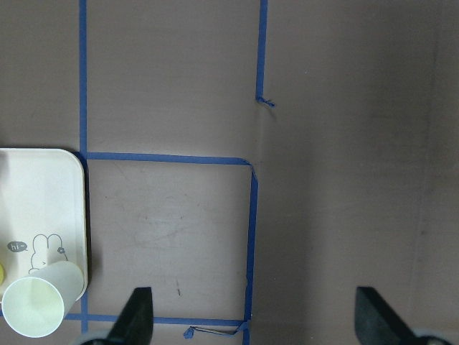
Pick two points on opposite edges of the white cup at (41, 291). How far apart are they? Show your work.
Real size ≈ 7.5 cm
Edge pixels: (32, 272), (58, 326)
Size in pixels = √((58 − 32)² + (326 − 272)²) = 60 px
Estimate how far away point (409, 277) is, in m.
0.486
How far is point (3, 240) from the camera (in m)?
0.479
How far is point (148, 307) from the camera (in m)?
0.137
